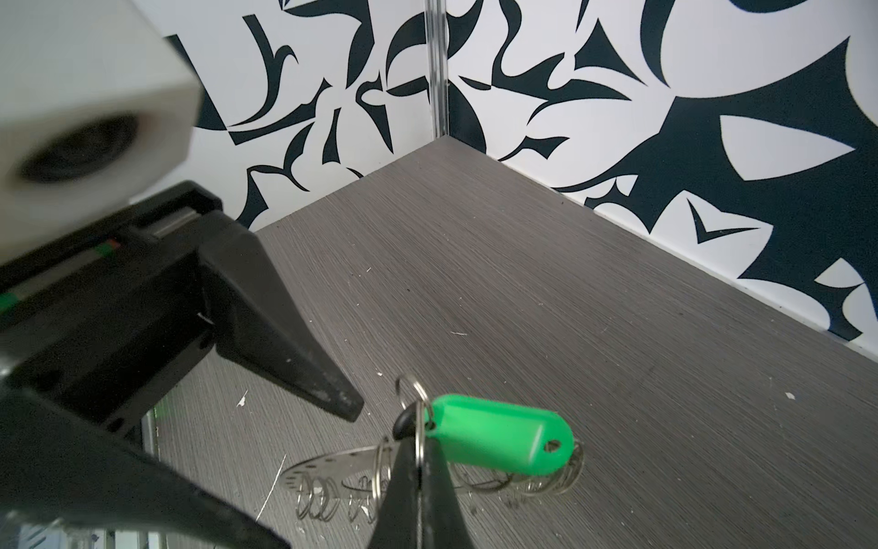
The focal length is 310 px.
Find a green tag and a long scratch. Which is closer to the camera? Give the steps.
Green tag: at (504, 437), depth ≈ 9.3 cm
Long scratch: at (285, 454), depth ≈ 34.7 cm
Comparison: 9.3 < 34.7
Answer: green tag
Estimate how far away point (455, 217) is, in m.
0.571
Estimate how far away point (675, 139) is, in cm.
43.0
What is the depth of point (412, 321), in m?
0.439
